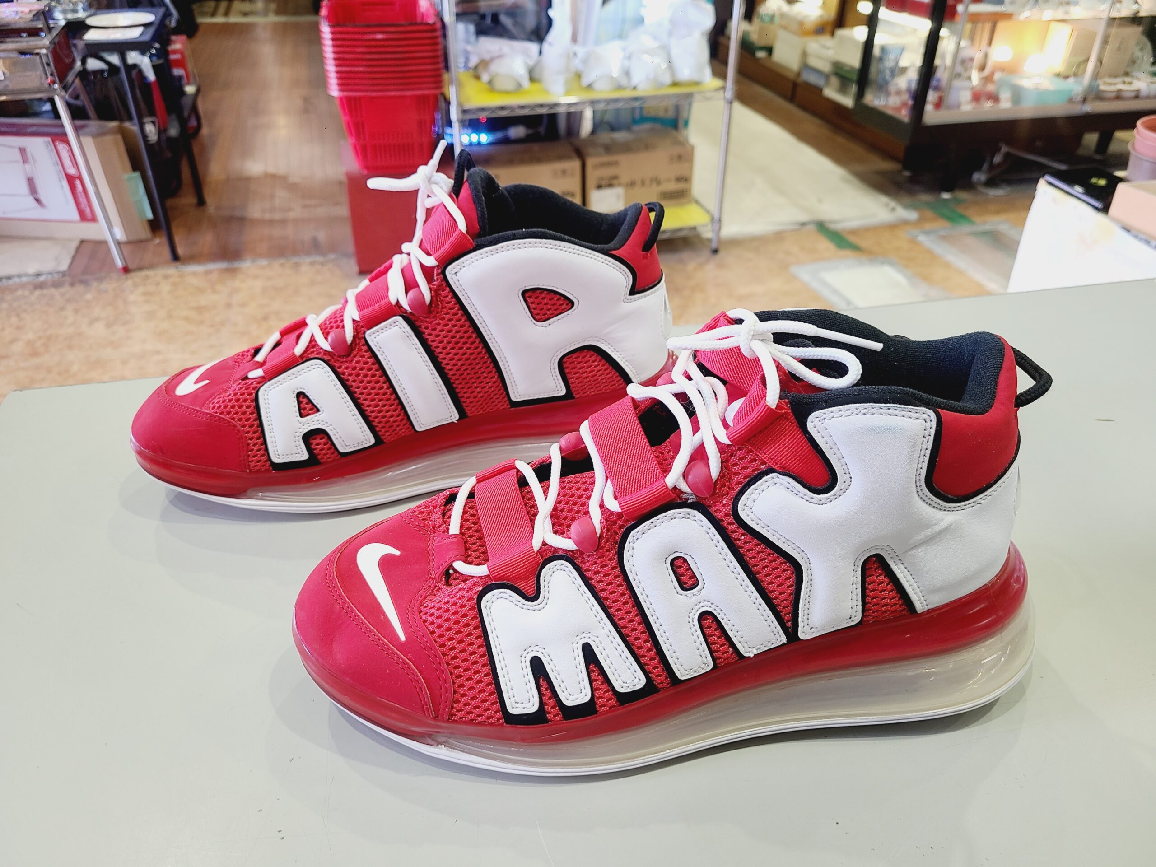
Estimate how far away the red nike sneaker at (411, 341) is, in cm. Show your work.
Edge pixels: (131, 425), (660, 263)
Actual size parallel to the image plane ≈ 30.2 cm
Size in pixels = √((660 − 131)² + (425 − 263)²) = 553 px
Focal length ≈ 870 px
Distance = focal length × actual size ÷ size in pixels = 870 × 30.2 ÷ 553 = 47.5 cm
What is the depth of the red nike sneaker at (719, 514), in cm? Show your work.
Edge pixels: (295, 605), (1019, 484)
Actual size parallel to the image plane ≈ 28.3 cm
Size in pixels = √((1019 − 295)² + (605 − 484)²) = 734 px
Distance = focal length × actual size ÷ size in pixels = 870 × 28.3 ÷ 734 = 33.5 cm
